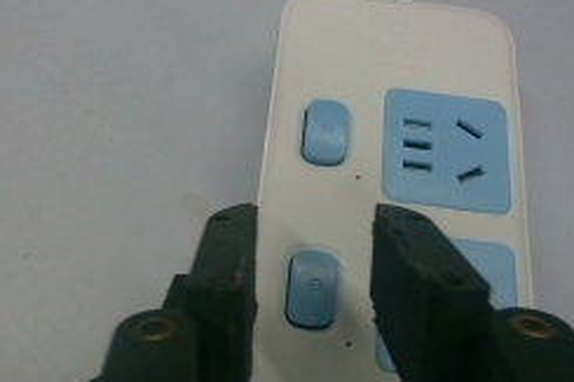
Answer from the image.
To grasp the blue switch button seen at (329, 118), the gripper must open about 0.012 metres.
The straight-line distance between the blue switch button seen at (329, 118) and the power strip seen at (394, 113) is 0.019 metres.
